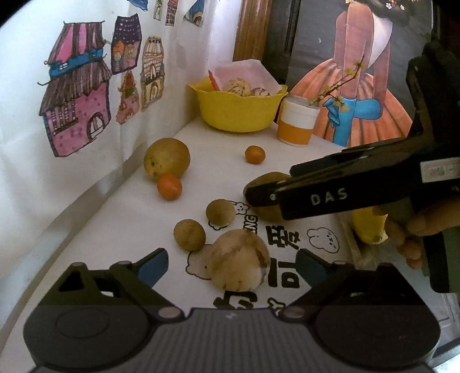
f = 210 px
Input: Is a small cleared corner of the counter enough for the orange-and-white cup if it's enough for the orange at (x=170, y=185)?
Output: no
Input: Which wording, closer to or farther from, turns 'the orange-and-white cup is ___ the lens than the orange at (x=170, y=185)' into an incorrect statement?
Output: closer to
Input: After the wrist spins the camera half a turn around its viewing axis, where would the orange at (x=170, y=185) be relative to the orange-and-white cup: right or left?
Output: right
Input: With only a small cloth at hand, which would be easier to cover completely, the orange at (x=170, y=185) or the orange-and-white cup?
Output: the orange
Input: Suppose someone rolled the orange at (x=170, y=185) directly at the orange-and-white cup. Would it head toward the right or left of the photo?
Output: right
Input: Suppose we store range-from-camera for the orange at (x=170, y=185) and the orange-and-white cup. Which gets the minimum of the two ranges, the orange-and-white cup or the orange at (x=170, y=185)?
Output: the orange
